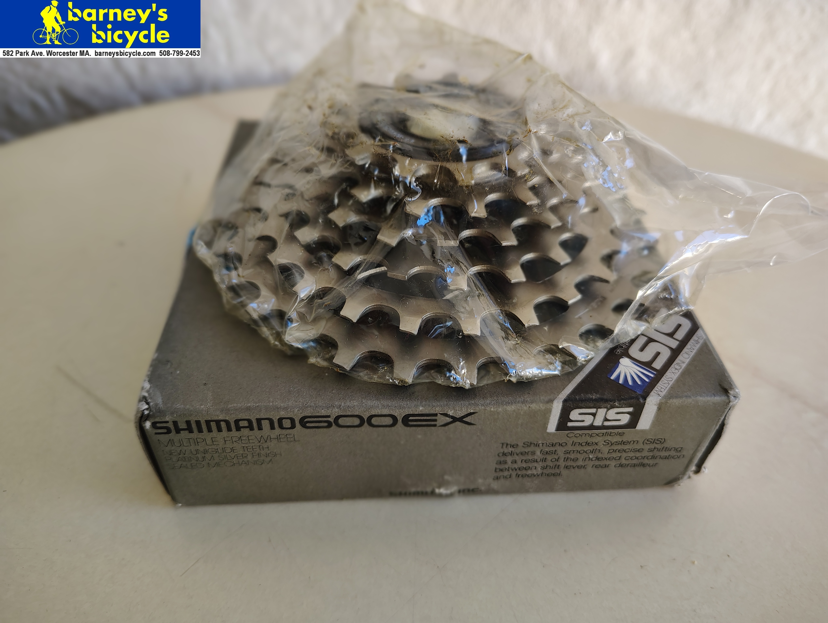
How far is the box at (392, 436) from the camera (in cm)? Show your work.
Edges: (150, 367), (719, 440)
True size ~ 17.4 cm
Size in the image = sqrt((719 - 150)**2 + (440 - 367)**2) = 574 px
Focal length ~ 580 px
Depth = focal length * true size / size in the image = 580 * 17.4 / 574 = 17.6 cm
